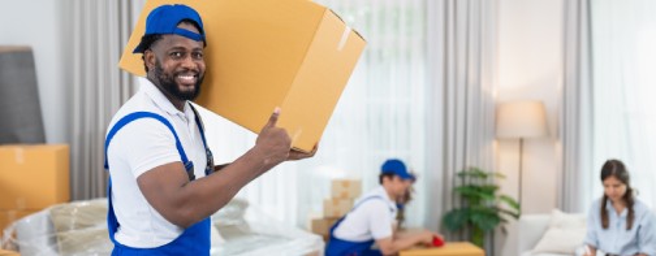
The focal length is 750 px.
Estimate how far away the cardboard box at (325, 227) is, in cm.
487.9
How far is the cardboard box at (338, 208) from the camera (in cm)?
488.7
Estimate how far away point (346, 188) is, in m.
4.918
